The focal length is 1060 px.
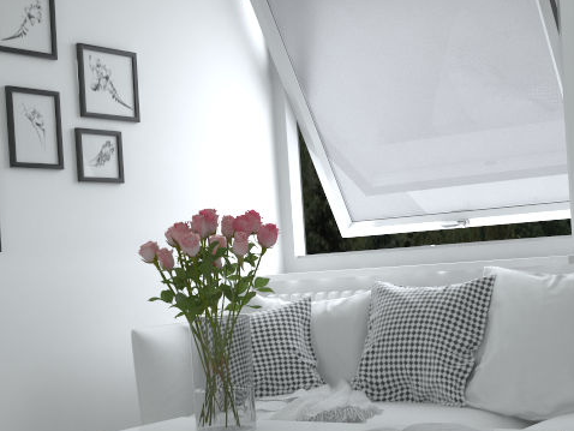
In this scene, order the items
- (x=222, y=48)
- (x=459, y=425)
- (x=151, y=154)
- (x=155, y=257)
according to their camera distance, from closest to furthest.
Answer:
(x=459, y=425), (x=155, y=257), (x=151, y=154), (x=222, y=48)

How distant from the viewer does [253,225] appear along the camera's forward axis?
286 cm

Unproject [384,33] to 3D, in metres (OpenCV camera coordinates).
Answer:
(0.40, -0.75, 4.43)

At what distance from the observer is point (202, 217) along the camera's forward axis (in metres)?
2.74

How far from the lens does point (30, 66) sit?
3.73 meters

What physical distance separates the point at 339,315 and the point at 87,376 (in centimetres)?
94

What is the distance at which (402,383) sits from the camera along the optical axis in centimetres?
363

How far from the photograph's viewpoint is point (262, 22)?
15.3 feet

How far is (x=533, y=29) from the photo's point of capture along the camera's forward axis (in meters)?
4.09

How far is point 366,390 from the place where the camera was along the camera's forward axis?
145 inches

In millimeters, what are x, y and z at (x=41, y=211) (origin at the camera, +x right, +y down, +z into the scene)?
(-848, -11, 3703)

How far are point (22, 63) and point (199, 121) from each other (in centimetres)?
91

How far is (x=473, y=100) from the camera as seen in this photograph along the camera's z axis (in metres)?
4.37

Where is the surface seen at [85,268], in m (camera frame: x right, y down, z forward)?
(-0.72, 0.19, 3.84)

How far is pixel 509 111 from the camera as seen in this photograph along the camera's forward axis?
4.32 meters

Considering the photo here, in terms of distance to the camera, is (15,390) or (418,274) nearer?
(15,390)

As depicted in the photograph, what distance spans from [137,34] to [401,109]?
117 cm

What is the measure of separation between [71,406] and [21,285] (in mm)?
474

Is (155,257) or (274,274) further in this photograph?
(274,274)

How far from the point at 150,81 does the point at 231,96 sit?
19.2 inches

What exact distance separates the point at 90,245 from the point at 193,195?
0.61 meters

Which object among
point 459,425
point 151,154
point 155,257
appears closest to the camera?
point 459,425

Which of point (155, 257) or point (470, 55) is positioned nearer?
point (155, 257)
